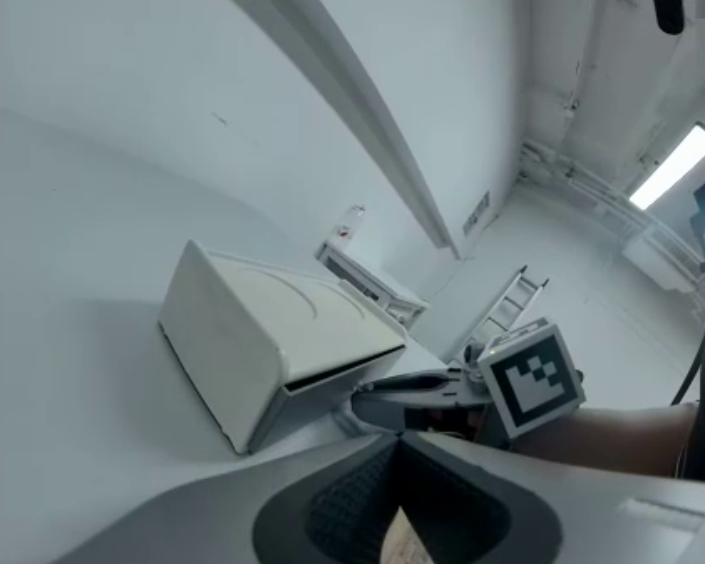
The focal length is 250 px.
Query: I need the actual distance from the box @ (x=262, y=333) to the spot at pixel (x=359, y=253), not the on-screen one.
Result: 1.81 metres
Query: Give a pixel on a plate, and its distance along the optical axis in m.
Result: I don't see a plate.
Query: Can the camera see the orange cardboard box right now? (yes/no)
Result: no
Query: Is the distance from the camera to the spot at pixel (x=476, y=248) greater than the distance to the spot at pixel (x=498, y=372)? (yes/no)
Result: yes
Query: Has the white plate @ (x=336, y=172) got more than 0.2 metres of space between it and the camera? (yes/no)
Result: This image doesn't seem to have a white plate in it.
